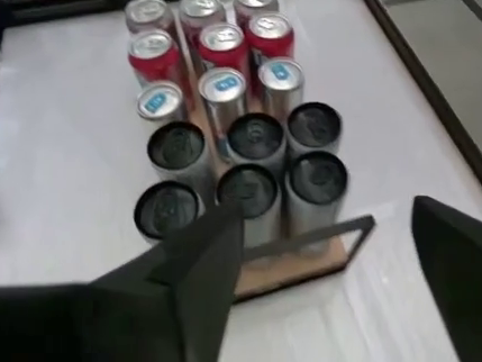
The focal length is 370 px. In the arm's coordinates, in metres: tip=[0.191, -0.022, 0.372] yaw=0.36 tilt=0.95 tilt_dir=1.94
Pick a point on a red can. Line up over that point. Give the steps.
Red can: at (156, 62)
Spot straight below the gripper: (302, 356)
Gap right in the image ≈ -0.179 m
Gap up in the image ≈ 0.302 m
Image right, in the arm's axes = (cos(yaw), sin(yaw)) = (cos(0.36), sin(0.36)) = (0.936, 0.352)
Image up, in the arm's axes = (-sin(yaw), cos(yaw)) = (-0.352, 0.936)
Move = gap right * image right + gap up * image up = -0.179 * (0.936, 0.352) + 0.302 * (-0.352, 0.936) = (-0.274, 0.220) m
Target = tip + move = (0.191, -0.022) + (-0.274, 0.220) = (-0.083, 0.198) m
Length of the move = sqrt((-0.274)^2 + 0.220^2) = 0.351 m
Lined up to begin with (within 0.02 m)? 0.351 >= 0.02, so no
